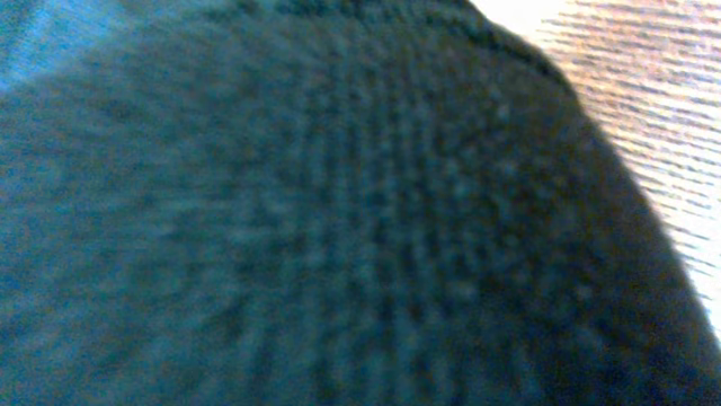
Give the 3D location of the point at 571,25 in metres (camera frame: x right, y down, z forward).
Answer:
(0.045, -0.037, 0.075)

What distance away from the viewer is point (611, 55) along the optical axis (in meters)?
0.07

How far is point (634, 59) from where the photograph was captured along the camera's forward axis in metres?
0.07

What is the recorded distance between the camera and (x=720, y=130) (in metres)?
0.07

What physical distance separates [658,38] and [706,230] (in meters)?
0.04

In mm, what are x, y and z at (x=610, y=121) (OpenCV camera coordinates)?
(54, -17, 77)

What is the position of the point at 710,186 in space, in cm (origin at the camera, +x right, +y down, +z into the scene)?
(6.8, -0.3, 7.0)

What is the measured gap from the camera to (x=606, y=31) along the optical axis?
0.07m

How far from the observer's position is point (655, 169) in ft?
0.24

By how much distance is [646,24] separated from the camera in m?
0.07

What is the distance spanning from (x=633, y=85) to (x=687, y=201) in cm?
2.6

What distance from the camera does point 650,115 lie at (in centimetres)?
7.3

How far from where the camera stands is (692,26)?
6.6 centimetres

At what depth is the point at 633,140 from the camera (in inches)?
2.97
